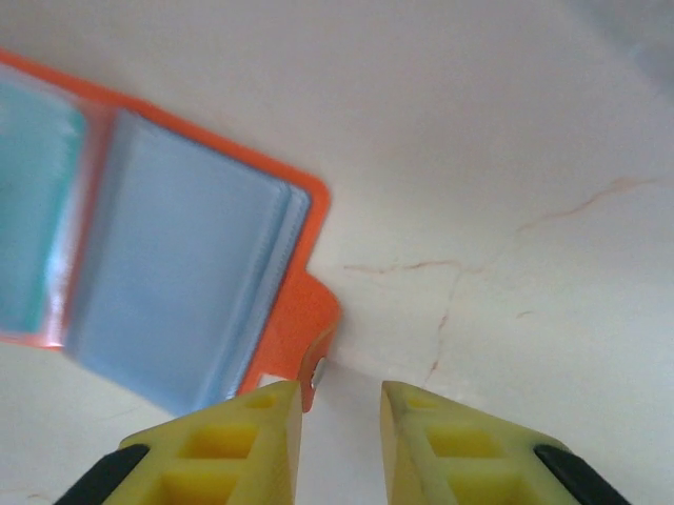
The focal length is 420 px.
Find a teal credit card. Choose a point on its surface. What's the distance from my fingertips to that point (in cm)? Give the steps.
Where the fingertips would meet: at (340, 400), depth ≈ 9.4 cm
Teal credit card: at (43, 128), depth ≈ 13.4 cm
Forward = object depth − fingertip depth = 13.4 − 9.4 = 4.0 cm
Right of the fingertips ≈ -9.7 cm
Down from the fingertips ≈ -7.4 cm
Total distance = √(forward² + right² + down²) = √(4.0² + (-9.7)² + (-7.4)²) = 12.8 cm
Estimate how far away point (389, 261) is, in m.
0.132
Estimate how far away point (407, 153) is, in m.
0.124
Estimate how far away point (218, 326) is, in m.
0.148
